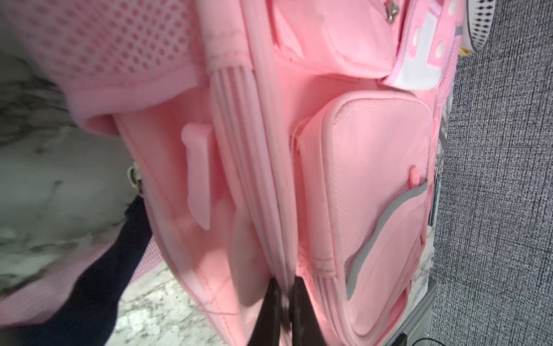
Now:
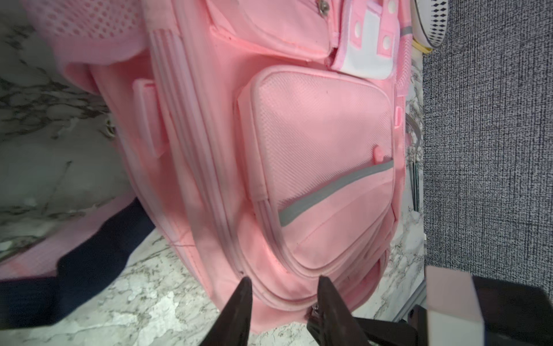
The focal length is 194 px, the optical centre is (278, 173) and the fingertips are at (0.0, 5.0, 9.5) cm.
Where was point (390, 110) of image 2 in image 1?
[430, 124]
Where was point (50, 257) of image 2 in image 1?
[35, 304]
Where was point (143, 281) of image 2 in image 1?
[144, 317]
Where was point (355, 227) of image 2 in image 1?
[396, 266]
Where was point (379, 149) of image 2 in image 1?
[416, 170]
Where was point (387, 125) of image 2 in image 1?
[425, 142]
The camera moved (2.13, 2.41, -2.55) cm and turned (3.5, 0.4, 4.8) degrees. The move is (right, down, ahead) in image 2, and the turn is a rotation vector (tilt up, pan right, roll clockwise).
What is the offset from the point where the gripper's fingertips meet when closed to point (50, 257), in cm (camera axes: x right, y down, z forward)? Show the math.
Match in image 1: (35, 304)
Lens distortion: small
With the camera's turn undone = (35, 304) rotated by (-3.5, -0.4, -4.8) degrees = (33, 345)
Parallax in y = 345 − 257 = 88 px
Pixels from centre = 345 − 173 = 172 px
Depth = (focal length × move down − pixels from centre × move ahead) ÷ parallax = (194 × 2.41 − 172 × (-2.55)) ÷ 88 = (467.54 − (-438.6)) ÷ 88 = 906.14 ÷ 88 = 10.3 cm
Right of the camera ≈ -12.2 cm
Down from the camera ≈ 4.2 cm
Offset = (right, down, depth) − fingertips = (-12.2, 4.2, 10.3) − (0.0, 5.0, 9.5) = (-12.2, -0.8, 0.8) cm
Would closing now pinch that exact spot? no
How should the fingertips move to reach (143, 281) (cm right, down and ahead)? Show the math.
Match in image 1: (144, 317)
Lens distortion: small
With the camera's turn undone = (144, 317) rotated by (-3.5, -0.4, -4.8) degrees = (149, 349)
Parallax in y = 349 − 281 = 68 px
Pixels from centre = 349 − 173 = 176 px
Depth = (focal length × move down − pixels from centre × move ahead) ÷ parallax = (194 × 2.41 − 176 × (-2.55)) ÷ 68 = (467.54 − (-448.8)) ÷ 68 = 916.34 ÷ 68 = 13.5 cm
Right of the camera ≈ -9.5 cm
Down from the camera ≈ 7.1 cm
Offset = (right, down, depth) − fingertips = (-9.5, 7.1, 13.5) − (0.0, 5.0, 9.5) = (-9.5, 2.1, 4.0) cm
Would closing now pinch that exact spot? no
